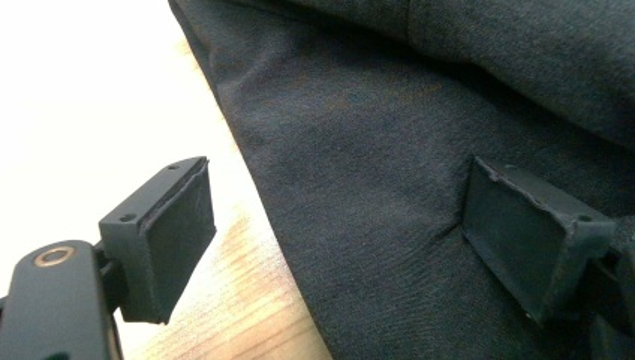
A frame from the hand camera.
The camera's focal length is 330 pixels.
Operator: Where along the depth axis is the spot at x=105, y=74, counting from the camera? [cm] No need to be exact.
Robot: That's 13 centimetres.
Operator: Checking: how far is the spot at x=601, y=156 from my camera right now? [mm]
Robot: 91 millimetres or so.
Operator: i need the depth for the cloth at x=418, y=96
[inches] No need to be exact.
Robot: Depth: 4 inches.
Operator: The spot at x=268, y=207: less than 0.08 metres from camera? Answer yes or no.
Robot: No
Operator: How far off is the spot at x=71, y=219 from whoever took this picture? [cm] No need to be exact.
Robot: About 12 centimetres.
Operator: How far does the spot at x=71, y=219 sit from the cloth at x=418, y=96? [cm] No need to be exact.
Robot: It comes to 13 centimetres.
